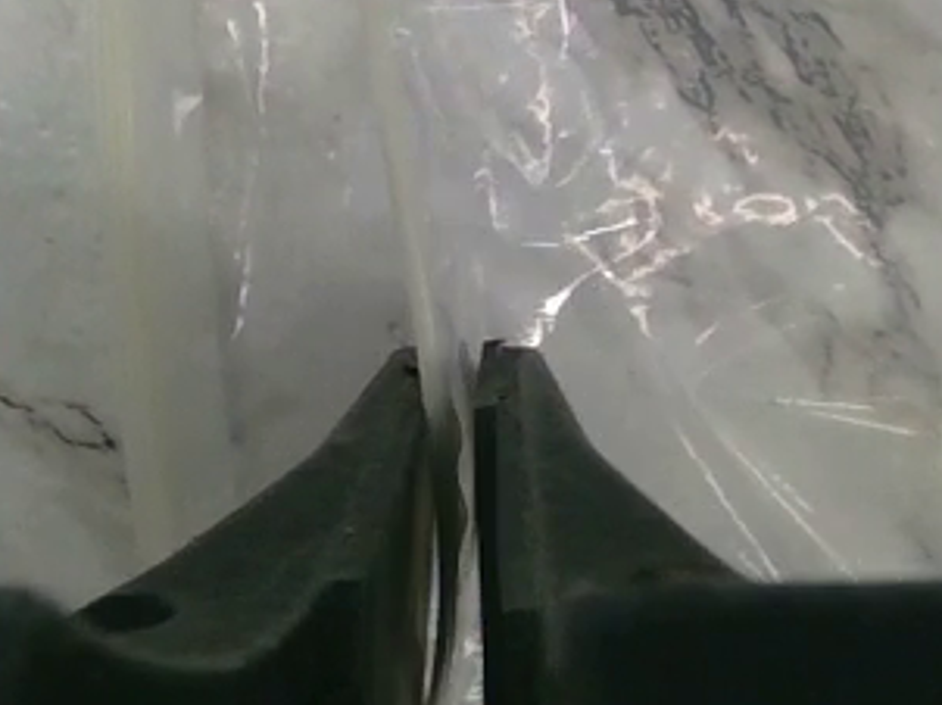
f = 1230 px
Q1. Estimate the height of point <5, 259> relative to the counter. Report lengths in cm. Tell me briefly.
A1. It's 0.0cm up.

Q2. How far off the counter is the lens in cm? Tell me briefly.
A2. It's 15.6cm up.

